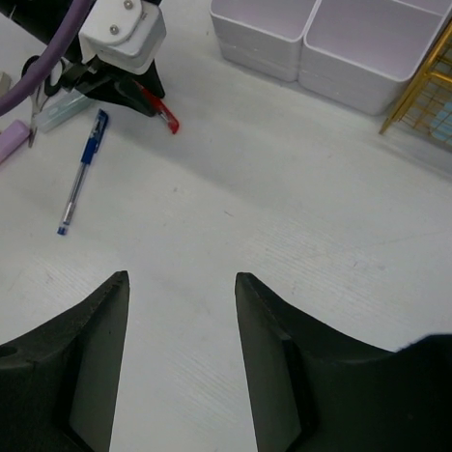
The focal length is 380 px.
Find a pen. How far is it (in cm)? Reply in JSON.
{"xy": [92, 145], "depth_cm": 42.4}
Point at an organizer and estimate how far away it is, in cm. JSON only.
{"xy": [260, 22], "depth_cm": 36.1}
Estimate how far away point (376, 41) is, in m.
0.315
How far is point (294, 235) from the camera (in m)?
0.367
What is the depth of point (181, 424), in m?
0.358
